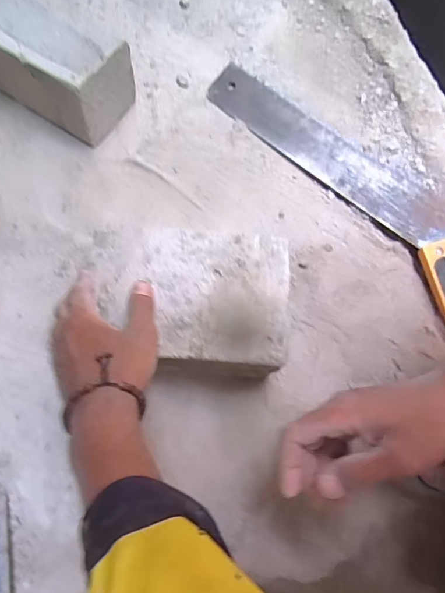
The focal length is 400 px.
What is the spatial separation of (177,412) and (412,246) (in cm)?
35.4

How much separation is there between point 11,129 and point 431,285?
0.581 metres

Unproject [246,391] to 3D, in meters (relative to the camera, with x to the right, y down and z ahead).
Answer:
(0.028, 0.112, 0.468)

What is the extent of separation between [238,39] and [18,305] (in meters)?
0.487

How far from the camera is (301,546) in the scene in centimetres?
41.4

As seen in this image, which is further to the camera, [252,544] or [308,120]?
[308,120]

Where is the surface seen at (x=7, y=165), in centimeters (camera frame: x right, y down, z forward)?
(-28.3, -17.0, 53.6)

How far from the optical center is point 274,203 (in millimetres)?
543

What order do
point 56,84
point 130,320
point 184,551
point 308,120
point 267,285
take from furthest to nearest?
point 308,120, point 56,84, point 267,285, point 130,320, point 184,551

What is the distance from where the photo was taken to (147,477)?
0.212 m

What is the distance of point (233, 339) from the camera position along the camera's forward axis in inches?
15.21

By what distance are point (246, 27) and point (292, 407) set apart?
1.806 feet

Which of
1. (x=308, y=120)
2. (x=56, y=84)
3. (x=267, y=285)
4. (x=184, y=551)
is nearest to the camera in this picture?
(x=184, y=551)

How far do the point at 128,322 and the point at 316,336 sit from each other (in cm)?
25.9

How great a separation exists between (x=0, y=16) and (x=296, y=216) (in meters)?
0.428

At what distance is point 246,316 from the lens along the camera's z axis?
0.394m

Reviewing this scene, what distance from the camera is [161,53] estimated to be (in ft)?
1.976

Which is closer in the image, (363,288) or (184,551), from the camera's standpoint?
(184,551)

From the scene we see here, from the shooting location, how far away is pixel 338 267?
1.712ft

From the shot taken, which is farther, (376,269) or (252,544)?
(376,269)

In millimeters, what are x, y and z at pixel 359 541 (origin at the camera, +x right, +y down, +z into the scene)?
(146, 263, 419)

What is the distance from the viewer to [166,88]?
58.8 cm

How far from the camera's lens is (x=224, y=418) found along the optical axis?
0.458 m
